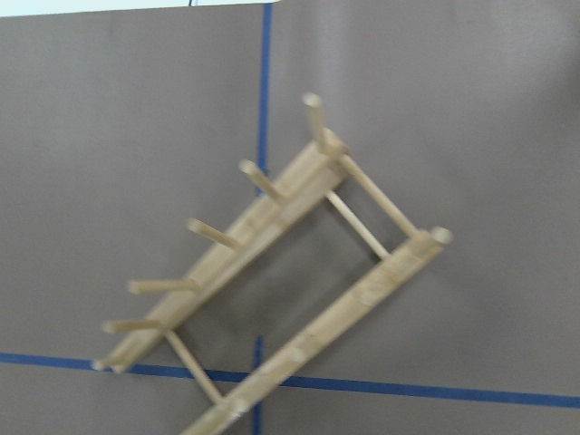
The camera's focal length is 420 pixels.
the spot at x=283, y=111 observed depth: 17.9 in.
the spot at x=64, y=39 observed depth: 20.1 in.
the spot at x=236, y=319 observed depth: 16.7 in.
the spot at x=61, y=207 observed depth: 18.8 in.
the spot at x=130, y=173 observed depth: 18.5 in.
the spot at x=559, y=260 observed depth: 15.4 in.
